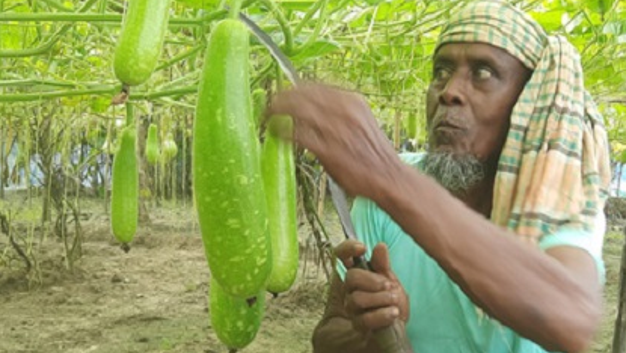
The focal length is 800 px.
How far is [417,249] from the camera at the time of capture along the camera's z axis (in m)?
2.08

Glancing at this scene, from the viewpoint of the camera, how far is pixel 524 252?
1.30 m

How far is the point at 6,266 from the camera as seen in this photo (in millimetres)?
6172

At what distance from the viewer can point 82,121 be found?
7.60 metres

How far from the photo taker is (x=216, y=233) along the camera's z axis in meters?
1.14

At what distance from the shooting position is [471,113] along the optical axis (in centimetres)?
196

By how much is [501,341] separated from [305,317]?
347cm

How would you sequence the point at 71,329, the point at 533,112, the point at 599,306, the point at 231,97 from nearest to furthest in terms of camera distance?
the point at 231,97, the point at 599,306, the point at 533,112, the point at 71,329

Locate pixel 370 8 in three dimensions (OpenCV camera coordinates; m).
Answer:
(0.17, -0.50, 2.41)

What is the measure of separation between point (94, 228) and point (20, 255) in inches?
128

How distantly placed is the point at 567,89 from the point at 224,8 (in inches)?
33.6

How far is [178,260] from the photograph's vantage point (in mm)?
7479

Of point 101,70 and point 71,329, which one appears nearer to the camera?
point 101,70

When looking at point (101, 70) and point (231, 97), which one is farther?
point (101, 70)

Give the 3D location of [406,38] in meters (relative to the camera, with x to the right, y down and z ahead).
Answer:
(0.45, -0.66, 3.91)

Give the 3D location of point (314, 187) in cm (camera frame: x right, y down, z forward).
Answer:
(1, 7, 503)

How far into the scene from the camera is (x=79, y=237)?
6.18m

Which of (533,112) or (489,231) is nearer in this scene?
(489,231)

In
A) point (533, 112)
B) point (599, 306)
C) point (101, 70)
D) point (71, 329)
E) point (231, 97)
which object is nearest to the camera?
point (231, 97)

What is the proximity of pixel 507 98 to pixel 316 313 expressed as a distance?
12.0ft

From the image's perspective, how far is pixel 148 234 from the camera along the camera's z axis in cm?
905

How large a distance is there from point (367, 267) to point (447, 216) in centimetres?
32

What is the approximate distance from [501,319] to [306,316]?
162 inches
